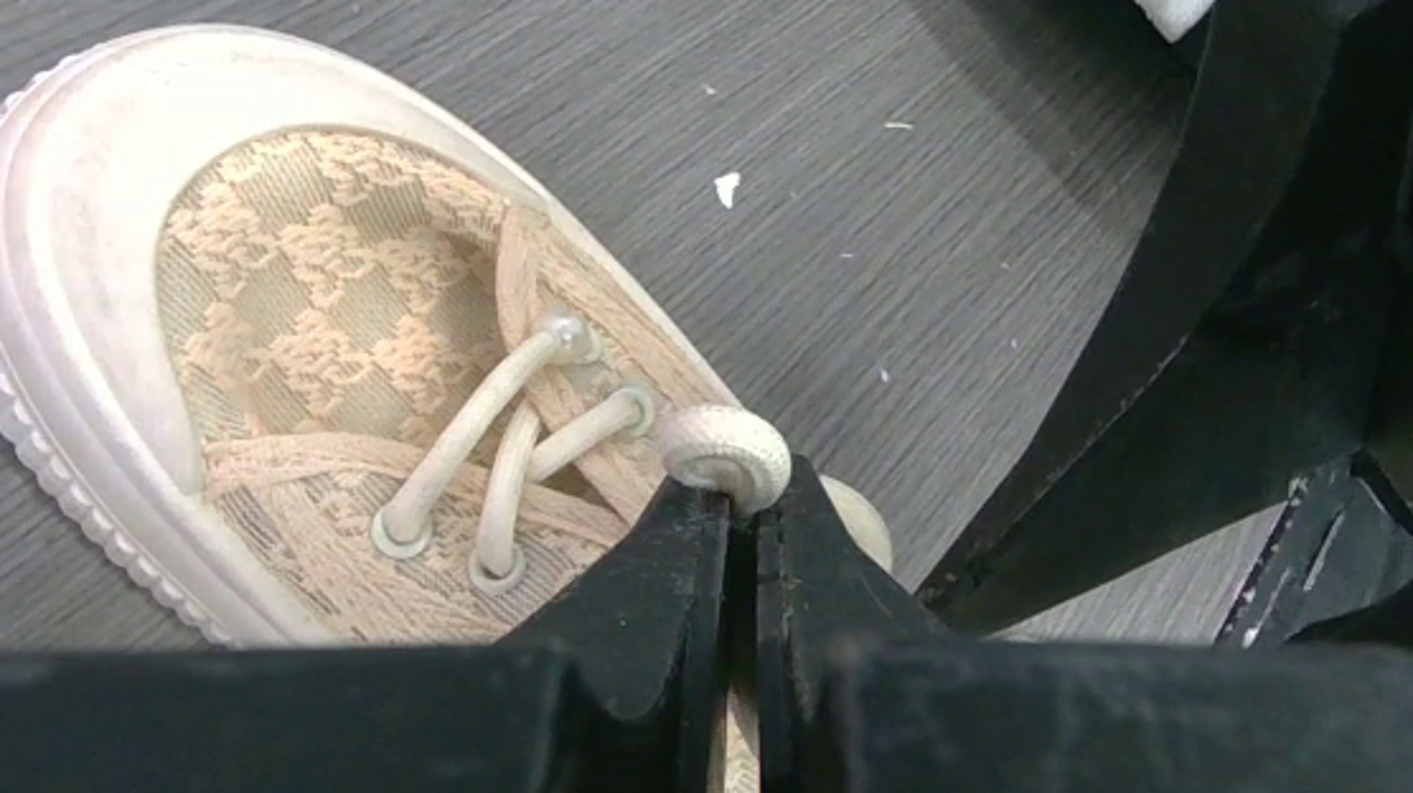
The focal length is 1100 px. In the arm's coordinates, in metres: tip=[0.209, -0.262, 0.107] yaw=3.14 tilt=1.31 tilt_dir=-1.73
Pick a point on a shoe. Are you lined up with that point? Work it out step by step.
Shoe: pixel (349, 397)
Going straight down, the gripper lands at: (520, 582)
Gap right in the picture ≈ -0.043 m
Gap up in the picture ≈ 0.022 m
Picture right, in the arm's axes = (cos(yaw), sin(yaw)) = (cos(3.14), sin(3.14)) = (-1.000, 0.002)
Picture up, in the arm's axes = (-sin(yaw), cos(yaw)) = (-0.002, -1.000)
Move = gap right * picture right + gap up * picture up = -0.043 * (-1.000, 0.002) + 0.022 * (-0.002, -1.000) = (0.043, -0.022) m
New position = tip + move = (0.209, -0.262) + (0.043, -0.022) = (0.252, -0.284) m
Length of the move = sqrt(0.043^2 + (-0.022)^2) = 0.048 m
Lined up (within 0.02 m)? 0.048 >= 0.02, so no
